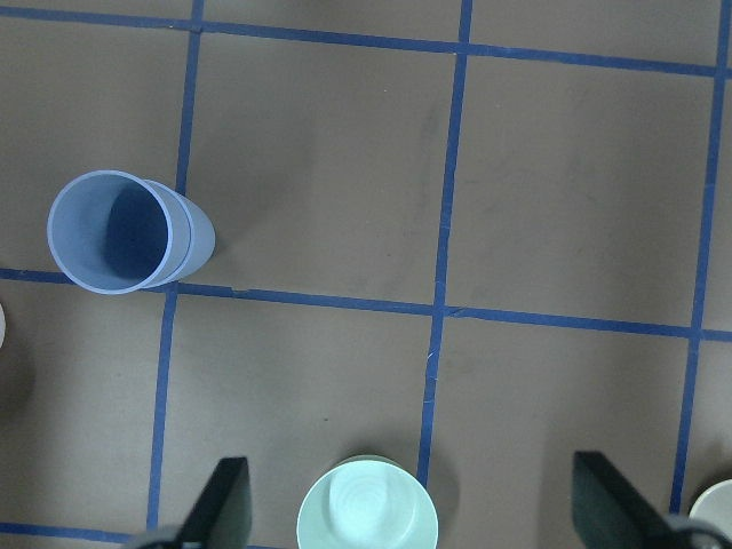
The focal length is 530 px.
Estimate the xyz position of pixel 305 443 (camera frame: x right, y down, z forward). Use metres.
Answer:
(-0.062, 0.159, 0.488)

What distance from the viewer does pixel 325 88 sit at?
479 millimetres

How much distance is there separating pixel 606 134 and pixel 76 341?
521 mm

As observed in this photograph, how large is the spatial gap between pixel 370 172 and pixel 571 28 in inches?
8.80

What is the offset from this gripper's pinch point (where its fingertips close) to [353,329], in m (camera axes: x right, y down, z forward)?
(-0.028, -0.006, 0.325)

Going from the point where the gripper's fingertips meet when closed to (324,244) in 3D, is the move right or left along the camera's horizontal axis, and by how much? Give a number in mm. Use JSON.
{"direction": "left", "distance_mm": 55}

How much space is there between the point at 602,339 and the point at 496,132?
8.36 inches

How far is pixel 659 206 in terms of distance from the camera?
0.481 metres

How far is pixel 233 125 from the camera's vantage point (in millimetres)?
480

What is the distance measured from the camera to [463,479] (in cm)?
48.8

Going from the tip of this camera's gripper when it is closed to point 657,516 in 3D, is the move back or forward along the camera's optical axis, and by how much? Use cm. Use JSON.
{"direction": "back", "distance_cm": 4.8}

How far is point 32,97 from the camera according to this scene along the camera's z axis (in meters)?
0.480

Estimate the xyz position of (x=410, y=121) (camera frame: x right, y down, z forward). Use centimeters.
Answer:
(3.4, -13.5, 47.9)

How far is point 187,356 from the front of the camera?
0.486 m

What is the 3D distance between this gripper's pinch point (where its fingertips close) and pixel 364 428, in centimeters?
33.9

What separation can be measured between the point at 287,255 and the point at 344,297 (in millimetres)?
65

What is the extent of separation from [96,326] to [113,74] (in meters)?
0.230

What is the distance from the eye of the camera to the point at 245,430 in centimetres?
48.8

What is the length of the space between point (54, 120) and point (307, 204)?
0.243 meters

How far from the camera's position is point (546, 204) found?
48.1cm

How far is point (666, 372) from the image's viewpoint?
48.5cm

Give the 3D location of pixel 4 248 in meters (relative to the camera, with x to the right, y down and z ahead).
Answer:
(-0.340, -0.020, 0.484)
